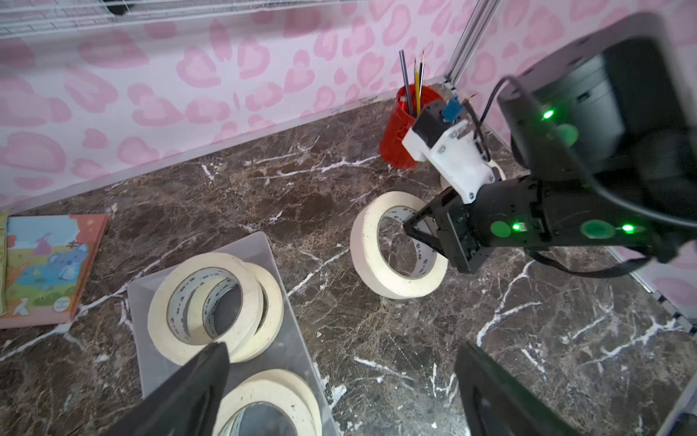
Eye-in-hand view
(1) Tell me if the red cup is further right than the fingers.
Solution: Yes.
(2) find the forward offset of the red cup from the fingertips along the approach axis
A rough figure will do. Answer in a sentence.
Solution: The approach depth from the fingertips to the red cup is about 0.42 metres.
